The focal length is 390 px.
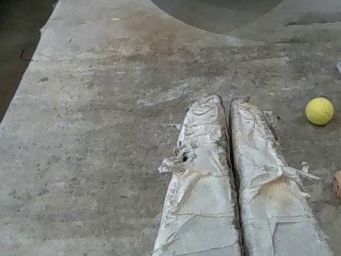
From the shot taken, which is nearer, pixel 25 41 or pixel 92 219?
pixel 92 219

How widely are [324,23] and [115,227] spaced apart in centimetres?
91.6

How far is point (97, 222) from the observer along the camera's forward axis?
82.9cm

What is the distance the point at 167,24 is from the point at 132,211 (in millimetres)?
699

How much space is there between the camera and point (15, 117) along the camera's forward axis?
1.071m

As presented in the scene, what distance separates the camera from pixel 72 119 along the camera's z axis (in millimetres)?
1042

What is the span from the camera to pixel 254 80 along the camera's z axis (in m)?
1.076

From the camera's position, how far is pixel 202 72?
43.93 inches

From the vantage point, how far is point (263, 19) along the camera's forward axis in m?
1.270

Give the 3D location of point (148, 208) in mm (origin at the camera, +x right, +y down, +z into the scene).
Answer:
(-46, 175, 840)

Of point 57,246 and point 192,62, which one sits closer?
point 57,246

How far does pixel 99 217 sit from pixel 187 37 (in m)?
0.659

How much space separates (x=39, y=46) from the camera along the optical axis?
1285 millimetres

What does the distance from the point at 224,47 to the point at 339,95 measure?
37.3cm

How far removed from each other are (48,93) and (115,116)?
0.231 meters

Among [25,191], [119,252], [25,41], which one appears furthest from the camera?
[25,41]

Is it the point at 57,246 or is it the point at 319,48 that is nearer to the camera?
the point at 57,246

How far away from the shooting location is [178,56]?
3.864 ft

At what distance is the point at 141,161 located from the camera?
926 mm

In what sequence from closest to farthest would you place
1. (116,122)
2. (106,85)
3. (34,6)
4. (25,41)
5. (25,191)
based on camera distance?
(25,191) < (116,122) < (106,85) < (25,41) < (34,6)

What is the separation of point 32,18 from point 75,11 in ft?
0.493

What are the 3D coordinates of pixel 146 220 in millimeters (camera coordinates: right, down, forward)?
(-50, 196, 821)

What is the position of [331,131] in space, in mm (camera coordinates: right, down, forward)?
(395, 9, 928)
